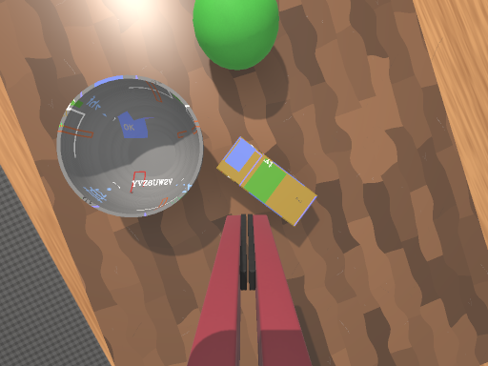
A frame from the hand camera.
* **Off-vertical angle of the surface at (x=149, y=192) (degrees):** 43
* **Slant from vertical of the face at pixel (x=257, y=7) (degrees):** 64
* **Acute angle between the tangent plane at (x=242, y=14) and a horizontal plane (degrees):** 23
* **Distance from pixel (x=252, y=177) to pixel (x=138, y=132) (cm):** 10.9
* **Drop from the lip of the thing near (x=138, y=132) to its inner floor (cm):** 5.1
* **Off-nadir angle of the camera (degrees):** 5
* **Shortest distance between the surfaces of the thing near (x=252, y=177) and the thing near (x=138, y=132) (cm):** 1.2
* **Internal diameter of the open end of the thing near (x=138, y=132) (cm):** 9.3
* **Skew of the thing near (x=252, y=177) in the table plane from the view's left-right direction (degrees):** 37
